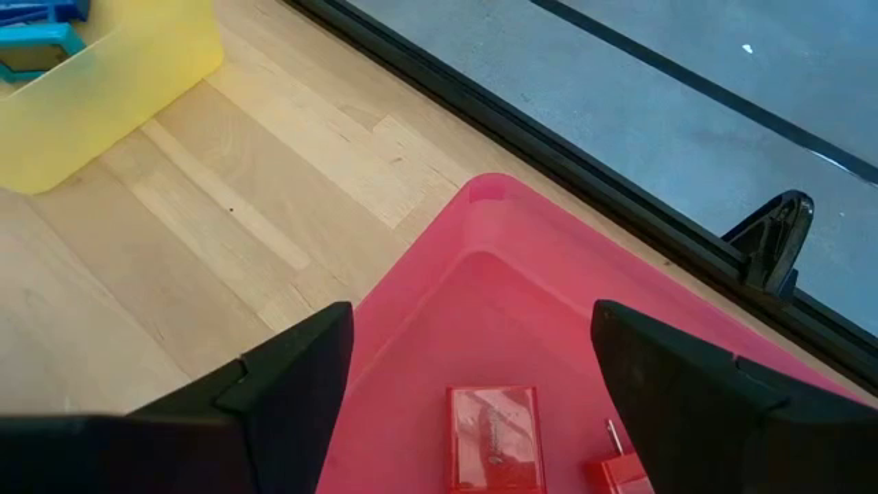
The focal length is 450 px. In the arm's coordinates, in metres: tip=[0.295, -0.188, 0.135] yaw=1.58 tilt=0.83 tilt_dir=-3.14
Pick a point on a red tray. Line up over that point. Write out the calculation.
Red tray: at (473, 317)
Spot straight below the gripper: (456, 396)
Error right in the image ≈ 0.012 m
Error up in the image ≈ 0.049 m
Image right, in the arm's axes = (cos(yaw), sin(yaw)) = (cos(1.58), sin(1.58)) = (-0.009, 1.000)
Image up, in the arm's axes = (-sin(yaw), cos(yaw)) = (-1.000, -0.009)
Move = error right × image right + error up × image up = 0.012 × (-0.009, 1.000) + 0.049 × (-1.000, -0.009) = (-0.049, 0.012) m
Goal = tip + move = (0.295, -0.188) + (-0.049, 0.012) = (0.246, -0.176) m
Length of the move = √((-0.049)² + 0.012²) = 0.050 m
Lined up already (within 0.02 m)? 0.050 ≥ 0.02, so no
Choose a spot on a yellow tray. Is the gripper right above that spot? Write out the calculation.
Yellow tray: at (154, 52)
Spot straight below the gripper: (456, 396)
Error right in the image ≈ -0.196 m
Error up in the image ≈ 0.210 m
Image right, in the arm's axes = (cos(yaw), sin(yaw)) = (cos(1.58), sin(1.58)) = (-0.009, 1.000)
Image up, in the arm's axes = (-sin(yaw), cos(yaw)) = (-1.000, -0.009)
Move = error right × image right + error up × image up = -0.196 × (-0.009, 1.000) + 0.210 × (-1.000, -0.009) = (-0.208, -0.198) m
Goal = tip + move = (0.295, -0.188) + (-0.208, -0.198) = (0.087, -0.386) m
Length of the move = √((-0.208)² + (-0.198)²) = 0.287 m
Lined up (within 0.02 m)? 0.287 ≥ 0.02, so no
